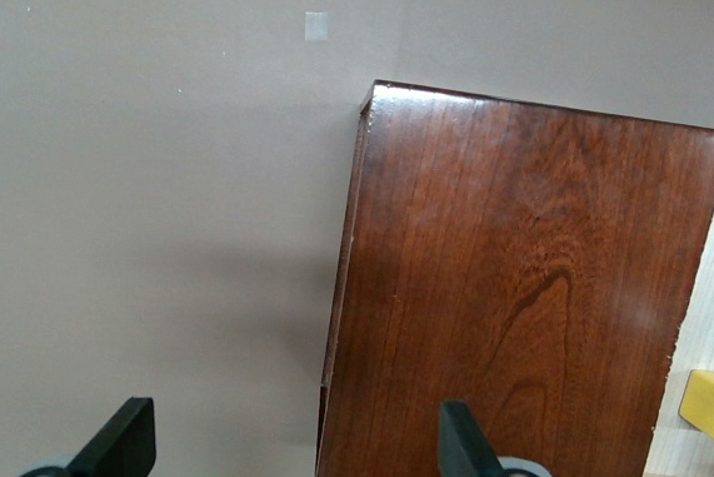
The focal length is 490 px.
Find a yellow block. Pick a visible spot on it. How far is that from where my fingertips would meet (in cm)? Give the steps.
Where the fingertips would meet: pixel (296, 413), depth ≈ 16.4 cm
Yellow block: pixel (702, 405), depth ≈ 45.3 cm
Forward = object depth − fingertip depth = 45.3 − 16.4 = 28.9 cm
Right of the fingertips ≈ 36.4 cm
Down from the fingertips ≈ 10.3 cm
Total distance = √(forward² + right² + down²) = √(28.9² + 36.4² + 10.3²) = 47.6 cm
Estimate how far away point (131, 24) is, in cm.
52.7
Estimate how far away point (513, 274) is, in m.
0.355
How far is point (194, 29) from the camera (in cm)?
52.7
